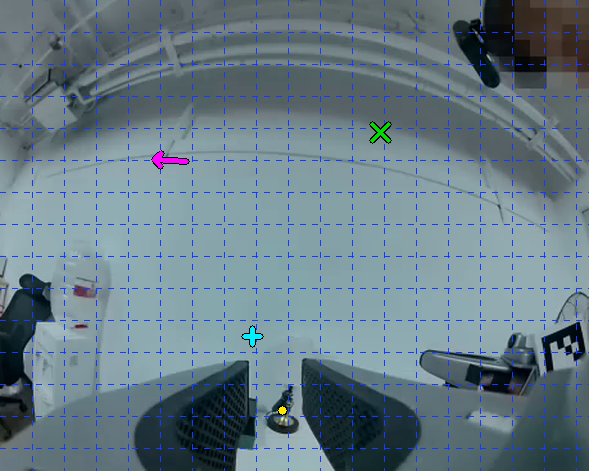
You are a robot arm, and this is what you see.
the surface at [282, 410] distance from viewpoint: 56.0 cm
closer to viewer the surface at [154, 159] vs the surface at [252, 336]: The surface at [252, 336]
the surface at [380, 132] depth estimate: 133.9 cm
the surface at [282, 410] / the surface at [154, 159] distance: 173.2 cm
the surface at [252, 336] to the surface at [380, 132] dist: 158.2 cm
